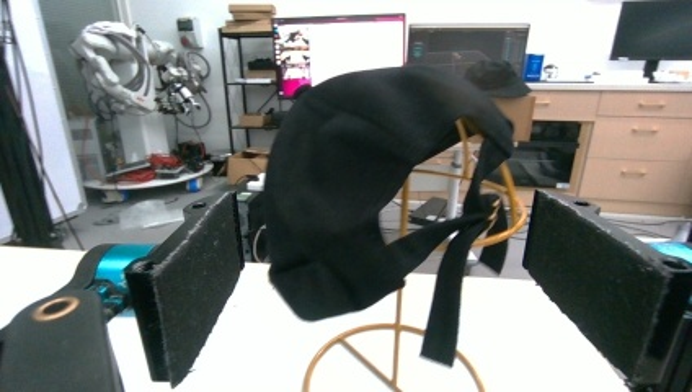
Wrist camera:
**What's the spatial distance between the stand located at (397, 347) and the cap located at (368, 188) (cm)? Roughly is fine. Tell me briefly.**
Best guess: 18 cm.

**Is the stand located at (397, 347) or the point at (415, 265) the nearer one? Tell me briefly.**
The point at (415, 265) is in front.

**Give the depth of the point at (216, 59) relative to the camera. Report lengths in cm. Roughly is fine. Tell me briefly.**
Close to 310 cm.

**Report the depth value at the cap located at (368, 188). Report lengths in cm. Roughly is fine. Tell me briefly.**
It's roughly 17 cm from the lens.

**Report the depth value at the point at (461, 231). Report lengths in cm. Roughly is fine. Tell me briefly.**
Somewhere near 17 cm.

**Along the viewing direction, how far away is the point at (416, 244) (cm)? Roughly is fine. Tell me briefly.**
17 cm, roughly.

